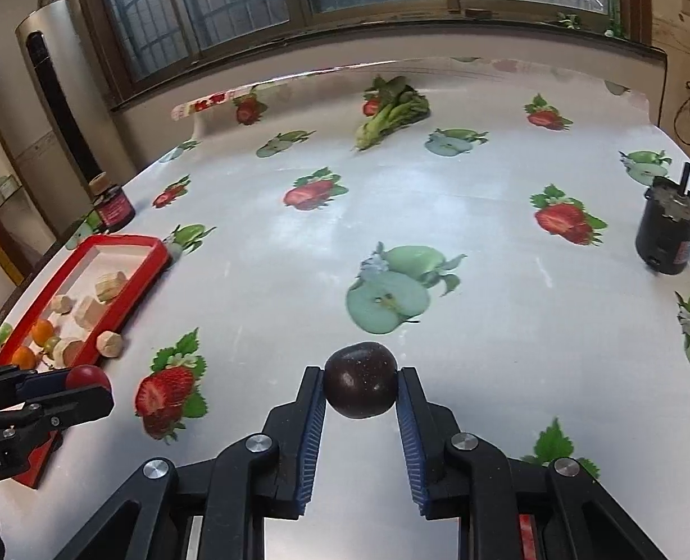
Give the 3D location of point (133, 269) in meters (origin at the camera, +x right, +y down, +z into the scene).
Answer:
(-0.251, -0.014, 0.356)

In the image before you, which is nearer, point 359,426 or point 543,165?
point 359,426

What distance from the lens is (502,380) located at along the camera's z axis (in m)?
0.18

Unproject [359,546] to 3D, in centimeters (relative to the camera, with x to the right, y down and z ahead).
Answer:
(0.6, 13.5, 13.7)

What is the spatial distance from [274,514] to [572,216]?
32.6 cm

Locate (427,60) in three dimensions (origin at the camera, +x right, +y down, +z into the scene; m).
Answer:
(0.126, -0.345, 0.451)

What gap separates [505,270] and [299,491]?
9.01 inches

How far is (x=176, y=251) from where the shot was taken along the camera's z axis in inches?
14.26

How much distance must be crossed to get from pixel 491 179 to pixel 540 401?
24.4cm

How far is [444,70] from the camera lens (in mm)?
456

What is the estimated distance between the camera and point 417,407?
9.1 cm

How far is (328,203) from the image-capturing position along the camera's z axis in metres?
0.35

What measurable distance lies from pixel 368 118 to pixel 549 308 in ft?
1.40

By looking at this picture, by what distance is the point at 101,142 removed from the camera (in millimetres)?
1546

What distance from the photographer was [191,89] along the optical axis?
1.45m

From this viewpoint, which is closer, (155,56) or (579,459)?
(579,459)

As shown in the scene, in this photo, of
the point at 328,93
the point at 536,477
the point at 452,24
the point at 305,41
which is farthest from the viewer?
the point at 305,41

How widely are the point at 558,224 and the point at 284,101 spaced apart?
0.52 metres

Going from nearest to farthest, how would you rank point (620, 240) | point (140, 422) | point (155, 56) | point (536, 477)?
point (536, 477), point (140, 422), point (620, 240), point (155, 56)

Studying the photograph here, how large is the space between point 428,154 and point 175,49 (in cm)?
195.4

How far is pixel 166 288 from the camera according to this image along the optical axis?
31.8cm

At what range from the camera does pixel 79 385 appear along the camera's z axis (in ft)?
0.48

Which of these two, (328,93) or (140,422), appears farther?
(328,93)
